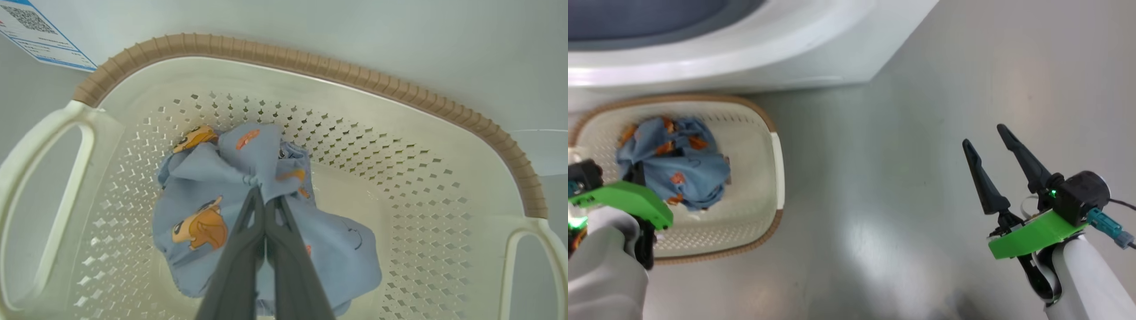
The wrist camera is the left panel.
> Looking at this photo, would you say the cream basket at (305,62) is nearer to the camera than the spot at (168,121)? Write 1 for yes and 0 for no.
1
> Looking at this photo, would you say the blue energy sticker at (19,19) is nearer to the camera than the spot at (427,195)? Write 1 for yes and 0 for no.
1
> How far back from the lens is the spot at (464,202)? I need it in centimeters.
The camera is 20.4 centimeters from the spot at (464,202).
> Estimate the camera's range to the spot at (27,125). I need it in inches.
It's 9.2 inches away.
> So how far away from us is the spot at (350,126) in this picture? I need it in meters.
Looks like 0.210 meters.
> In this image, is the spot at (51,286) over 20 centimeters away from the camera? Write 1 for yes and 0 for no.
0
